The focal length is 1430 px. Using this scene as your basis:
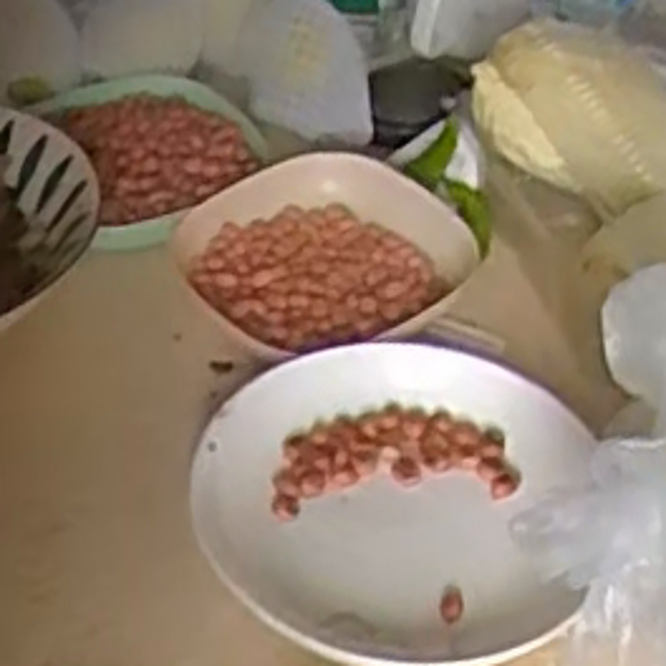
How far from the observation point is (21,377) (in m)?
0.699

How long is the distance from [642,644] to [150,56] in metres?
0.502

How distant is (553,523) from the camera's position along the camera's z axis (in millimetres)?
505

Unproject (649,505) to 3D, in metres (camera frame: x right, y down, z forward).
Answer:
(0.106, 0.058, 0.491)

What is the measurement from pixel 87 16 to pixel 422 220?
0.273 m

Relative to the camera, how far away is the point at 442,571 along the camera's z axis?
23.82 inches

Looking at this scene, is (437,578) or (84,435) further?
(84,435)

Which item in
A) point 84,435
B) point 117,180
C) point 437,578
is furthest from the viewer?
point 117,180

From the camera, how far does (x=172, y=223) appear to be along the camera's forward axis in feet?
2.464

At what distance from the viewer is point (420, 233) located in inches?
30.62

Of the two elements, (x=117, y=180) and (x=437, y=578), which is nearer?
(x=437, y=578)

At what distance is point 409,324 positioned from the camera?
0.687 meters

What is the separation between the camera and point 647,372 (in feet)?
1.849

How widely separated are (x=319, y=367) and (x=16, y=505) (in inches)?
5.98

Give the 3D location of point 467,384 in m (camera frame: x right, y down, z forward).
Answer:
(0.063, 0.024, 0.673)

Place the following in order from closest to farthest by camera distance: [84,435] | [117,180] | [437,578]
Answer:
[437,578], [84,435], [117,180]

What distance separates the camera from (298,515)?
2.052ft

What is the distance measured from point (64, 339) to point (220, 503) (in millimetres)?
152

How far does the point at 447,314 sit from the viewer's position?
0.705 meters

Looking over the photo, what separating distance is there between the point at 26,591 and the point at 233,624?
89 mm

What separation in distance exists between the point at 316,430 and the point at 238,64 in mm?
320

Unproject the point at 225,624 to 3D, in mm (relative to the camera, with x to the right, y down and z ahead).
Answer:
(-44, 120, 592)
